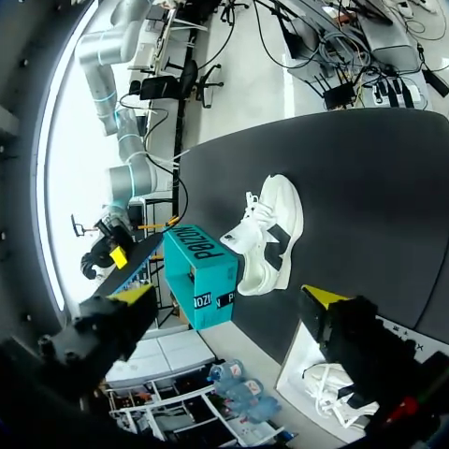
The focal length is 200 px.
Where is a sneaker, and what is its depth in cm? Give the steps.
Pixel: (269, 229)
Endpoints: (245, 295), (278, 175)
Size in pixels = sqrt((278 - 245)**2 + (295 - 175)**2) = 124 px
Physical size ~ 28.3 cm
Depth = focal length * physical size / size in pixels = 200 * 28.3 / 124 = 45.6 cm
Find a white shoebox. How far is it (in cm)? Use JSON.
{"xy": [305, 354], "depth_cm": 38.5}
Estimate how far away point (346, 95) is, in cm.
75.0
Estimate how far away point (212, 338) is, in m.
2.76
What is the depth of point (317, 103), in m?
1.06
